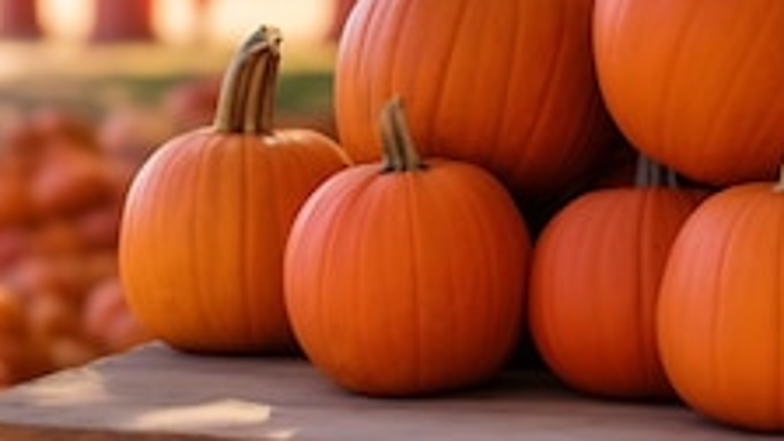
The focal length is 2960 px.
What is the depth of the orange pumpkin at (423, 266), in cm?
331.6
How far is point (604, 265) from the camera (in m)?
3.30
